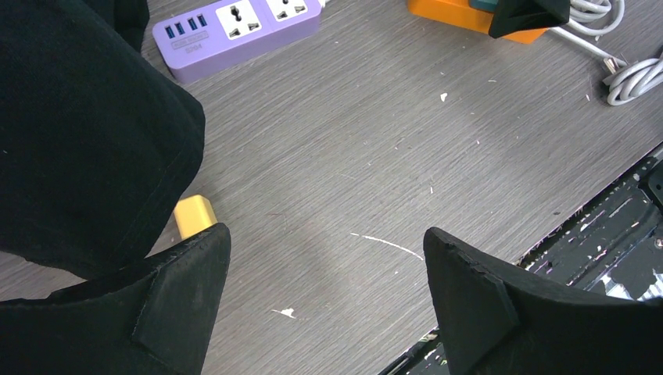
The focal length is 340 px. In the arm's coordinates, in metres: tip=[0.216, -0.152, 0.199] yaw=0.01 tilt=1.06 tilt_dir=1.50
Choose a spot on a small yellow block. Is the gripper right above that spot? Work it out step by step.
Small yellow block: pixel (194, 212)
Going straight down, the gripper lands at: (302, 241)
Offset right in the picture ≈ -0.092 m
Offset up in the picture ≈ 0.022 m
Picture right, in the arm's axes = (cos(yaw), sin(yaw)) = (cos(0.01), sin(0.01)) = (1.000, 0.010)
Picture up, in the arm's axes = (-sin(yaw), cos(yaw)) = (-0.010, 1.000)
Move = offset right × picture right + offset up × picture up = -0.092 × (1.000, 0.010) + 0.022 × (-0.010, 1.000) = (-0.092, 0.021) m
New position = tip + move = (0.216, -0.152) + (-0.092, 0.021) = (0.124, -0.131) m
Length of the move = √((-0.092)² + 0.021²) = 0.094 m
Lined up (within 0.02 m)? 0.094 ≥ 0.02, so no
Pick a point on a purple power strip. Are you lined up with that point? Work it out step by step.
Purple power strip: pixel (228, 31)
Going straight down, the gripper lands at: (302, 241)
Offset right in the picture ≈ -0.074 m
Offset up in the picture ≈ 0.194 m
Picture right, in the arm's axes = (cos(yaw), sin(yaw)) = (cos(0.01), sin(0.01)) = (1.000, 0.010)
Picture up, in the arm's axes = (-sin(yaw), cos(yaw)) = (-0.010, 1.000)
Move = offset right × picture right + offset up × picture up = -0.074 × (1.000, 0.010) + 0.194 × (-0.010, 1.000) = (-0.076, 0.193) m
New position = tip + move = (0.216, -0.152) + (-0.076, 0.193) = (0.140, 0.041) m
Length of the move = √((-0.076)² + 0.193²) = 0.207 m
Lined up (within 0.02 m)? 0.207 ≥ 0.02, so no
